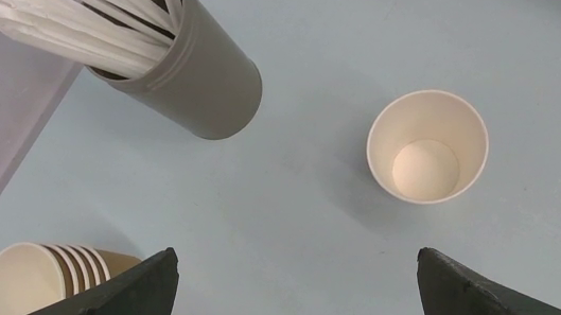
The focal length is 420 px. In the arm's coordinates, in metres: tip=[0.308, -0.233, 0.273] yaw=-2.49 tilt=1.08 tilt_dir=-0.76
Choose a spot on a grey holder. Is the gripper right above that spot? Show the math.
Grey holder: at (206, 85)
Spot straight below the gripper: (377, 270)
Error right in the picture ≈ -0.130 m
Error up in the picture ≈ 0.161 m
Picture right, in the arm's axes = (cos(yaw), sin(yaw)) = (cos(-2.49), sin(-2.49)) = (-0.795, -0.606)
Picture up, in the arm's axes = (-sin(yaw), cos(yaw)) = (0.606, -0.795)
Move = error right × picture right + error up × picture up = -0.130 × (-0.795, -0.606) + 0.161 × (0.606, -0.795) = (0.201, -0.049) m
Goal = tip + move = (0.308, -0.233) + (0.201, -0.049) = (0.509, -0.282) m
Distance to move = √(0.201² + (-0.049)²) = 0.207 m
Lined up (within 0.02 m)? 0.207 ≥ 0.02, so no
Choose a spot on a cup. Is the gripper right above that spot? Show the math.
Cup: at (427, 140)
Spot straight below the gripper: (377, 270)
Error right in the picture ≈ 0.054 m
Error up in the picture ≈ 0.122 m
Picture right, in the arm's axes = (cos(yaw), sin(yaw)) = (cos(-2.49), sin(-2.49)) = (-0.795, -0.606)
Picture up, in the arm's axes = (-sin(yaw), cos(yaw)) = (0.606, -0.795)
Move = error right × picture right + error up × picture up = 0.054 × (-0.795, -0.606) + 0.122 × (0.606, -0.795) = (0.031, -0.130) m
Goal = tip + move = (0.308, -0.233) + (0.031, -0.130) = (0.339, -0.363) m
Distance to move = √(0.031² + (-0.130)²) = 0.134 m
Lined up (within 0.02 m)? 0.134 ≥ 0.02, so no
